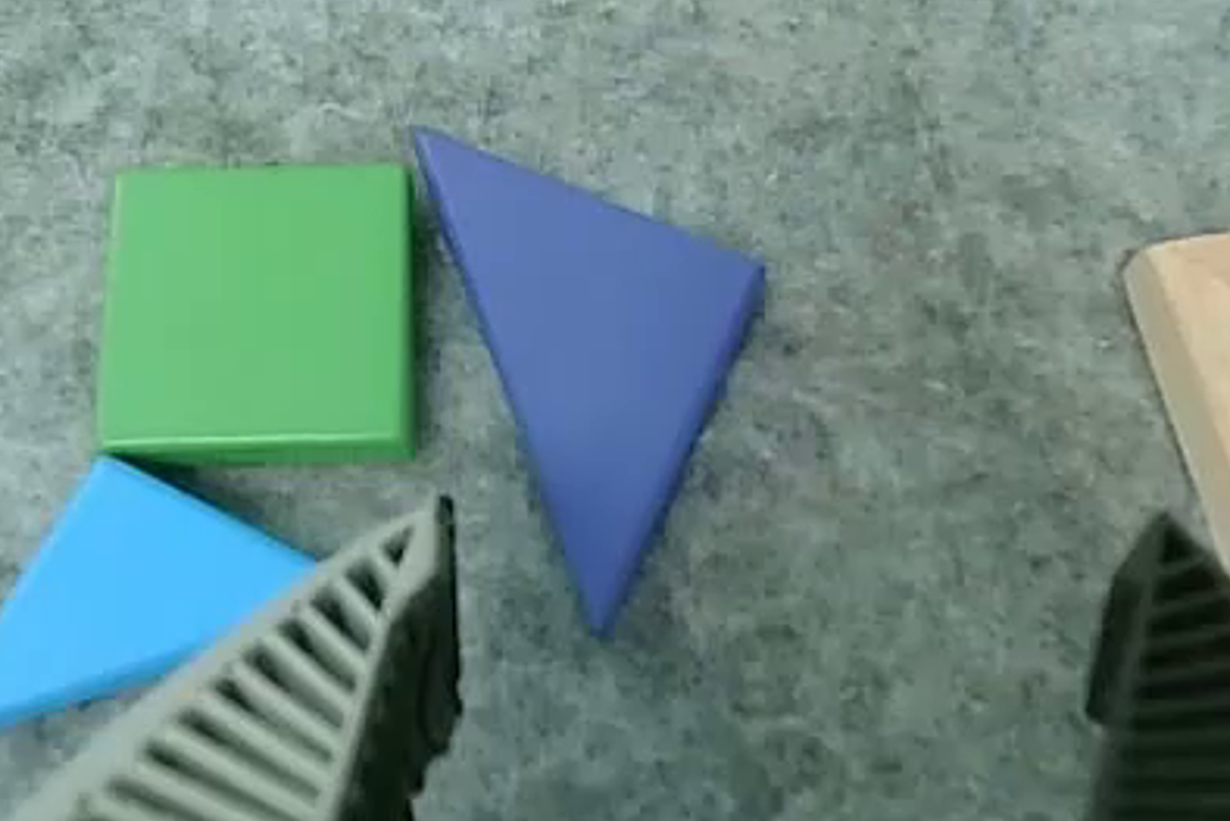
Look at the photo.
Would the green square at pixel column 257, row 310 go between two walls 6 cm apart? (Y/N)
Y
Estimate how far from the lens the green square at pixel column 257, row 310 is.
Looks like 16.1 cm.
